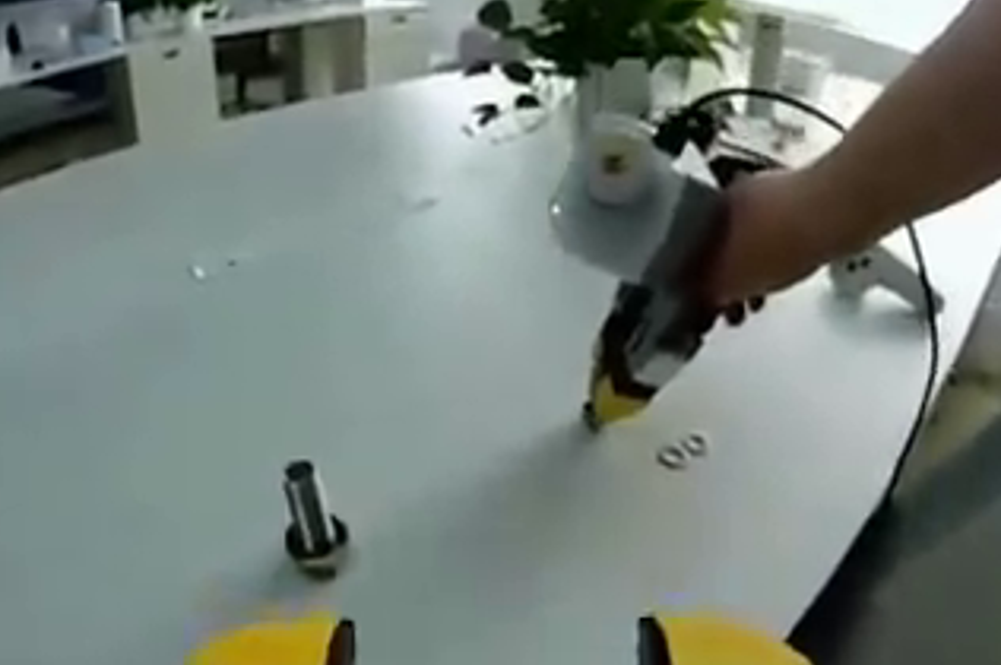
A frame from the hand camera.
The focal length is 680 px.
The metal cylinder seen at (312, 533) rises 6.6 cm from the table.
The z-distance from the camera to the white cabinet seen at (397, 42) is 338.8 cm.
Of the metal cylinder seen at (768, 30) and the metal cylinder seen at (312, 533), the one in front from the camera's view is the metal cylinder seen at (312, 533).
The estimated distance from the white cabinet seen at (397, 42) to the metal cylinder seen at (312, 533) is 349.9 cm.
